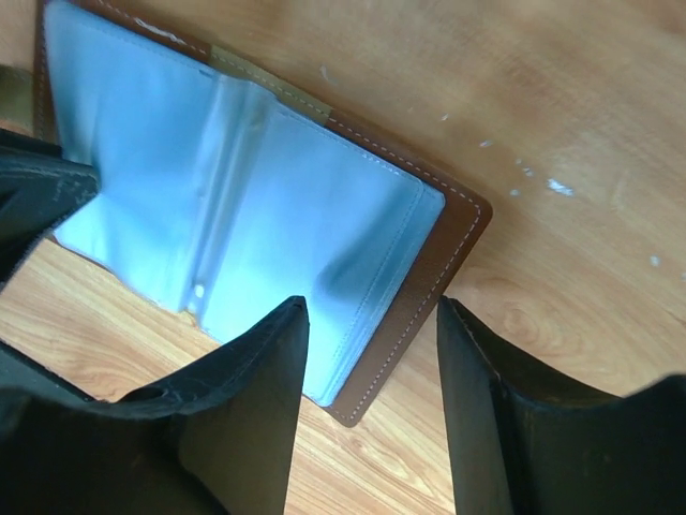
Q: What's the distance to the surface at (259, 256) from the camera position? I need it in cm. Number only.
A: 16.4
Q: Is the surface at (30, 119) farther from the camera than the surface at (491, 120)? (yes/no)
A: yes
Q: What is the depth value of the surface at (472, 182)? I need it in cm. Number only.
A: 14.3
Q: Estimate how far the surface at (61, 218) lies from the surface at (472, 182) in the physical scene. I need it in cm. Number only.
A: 13.8
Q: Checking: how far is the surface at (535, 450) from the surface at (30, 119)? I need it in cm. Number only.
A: 19.9
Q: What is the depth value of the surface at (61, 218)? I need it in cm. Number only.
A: 16.1
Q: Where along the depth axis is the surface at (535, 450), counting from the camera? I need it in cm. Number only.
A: 5.5
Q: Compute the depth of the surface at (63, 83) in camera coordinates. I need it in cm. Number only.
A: 15.8
